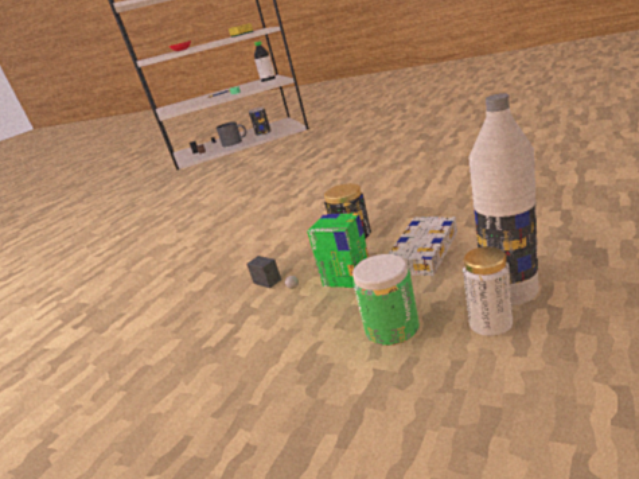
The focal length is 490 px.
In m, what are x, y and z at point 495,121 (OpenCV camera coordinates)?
(0.237, -0.157, 0.645)

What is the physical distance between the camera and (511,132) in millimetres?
641

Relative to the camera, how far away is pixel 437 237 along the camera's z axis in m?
0.92

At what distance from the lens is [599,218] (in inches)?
35.53

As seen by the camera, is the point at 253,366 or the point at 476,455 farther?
the point at 253,366

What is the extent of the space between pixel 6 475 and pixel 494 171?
2.609 feet

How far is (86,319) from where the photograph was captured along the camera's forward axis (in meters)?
1.05

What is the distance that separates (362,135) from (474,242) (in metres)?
1.01

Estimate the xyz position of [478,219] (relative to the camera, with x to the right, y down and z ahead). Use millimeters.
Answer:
(238, -29, 713)

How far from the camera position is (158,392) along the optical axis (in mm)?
770

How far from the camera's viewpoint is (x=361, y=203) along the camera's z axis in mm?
1031

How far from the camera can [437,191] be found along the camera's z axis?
1206 millimetres

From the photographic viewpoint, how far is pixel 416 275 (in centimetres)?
88.6

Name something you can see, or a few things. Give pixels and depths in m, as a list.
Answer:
- box [338, 248]: 0.869 m
- block [264, 272]: 0.959 m
- bottle [506, 195]: 0.660 m

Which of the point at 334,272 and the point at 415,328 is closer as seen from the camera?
the point at 415,328

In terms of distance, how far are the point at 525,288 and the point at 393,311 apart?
21.4 centimetres

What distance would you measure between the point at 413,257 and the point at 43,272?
104.6cm
